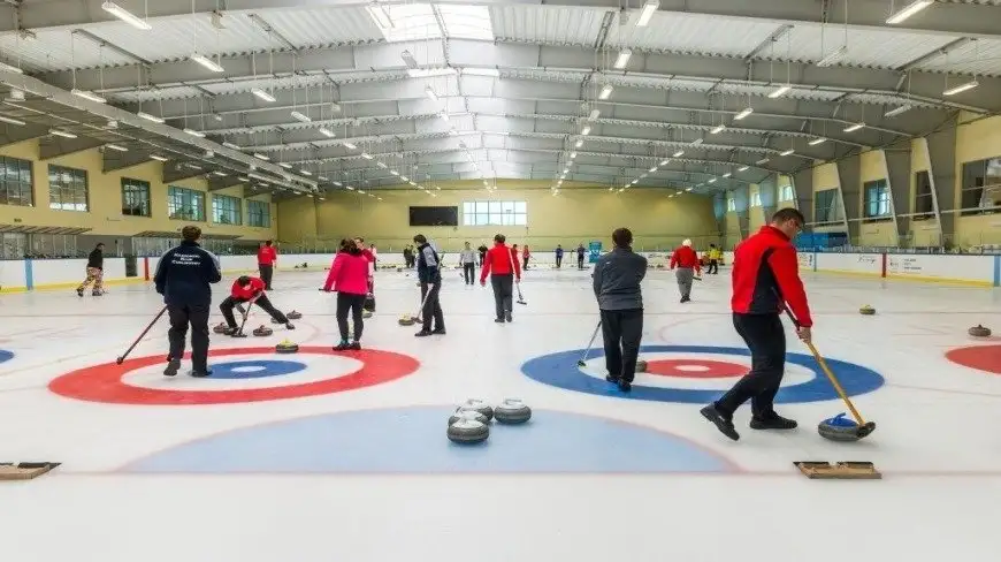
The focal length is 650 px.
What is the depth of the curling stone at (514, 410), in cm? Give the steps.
Edges: (493, 411), (531, 411)
Physical size ≈ 27.7 cm
Size in pixels = 531 - 493 = 38 px
Depth = focal length · physical size / size in pixels = 650 · 27.7 / 38 = 473.8 cm
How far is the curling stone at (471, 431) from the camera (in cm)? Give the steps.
Edges: (447, 428), (489, 434)
Physical size ≈ 27.8 cm
Size in pixels = √((489 - 447)² + (434 - 428)²) = 42 px
Depth = focal length · physical size / size in pixels = 650 · 27.8 / 42 = 430.2 cm
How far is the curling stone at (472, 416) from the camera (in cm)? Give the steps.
Edges: (448, 417), (491, 418)
Physical size ≈ 29.5 cm
Size in pixels = √((491 - 448)² + (418 - 417)²) = 43 px
Depth = focal length · physical size / size in pixels = 650 · 29.5 / 43 = 445.9 cm
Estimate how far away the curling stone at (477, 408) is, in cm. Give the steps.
Edges: (459, 405), (493, 417)
Physical size ≈ 26.5 cm
Size in pixels = √((493 - 459)² + (417 - 405)²) = 36 px
Depth = focal length · physical size / size in pixels = 650 · 26.5 / 36 = 478.5 cm
